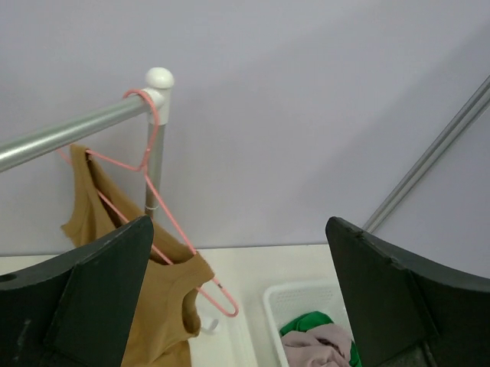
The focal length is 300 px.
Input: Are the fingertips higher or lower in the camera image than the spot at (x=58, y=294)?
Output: The fingertips are higher in the camera image.
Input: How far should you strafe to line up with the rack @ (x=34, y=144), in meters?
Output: 0.16 meters to the left to line up with the rack @ (x=34, y=144).
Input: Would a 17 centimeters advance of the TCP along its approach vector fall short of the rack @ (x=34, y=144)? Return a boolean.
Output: False
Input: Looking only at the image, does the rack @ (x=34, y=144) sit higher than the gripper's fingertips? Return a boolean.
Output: True.
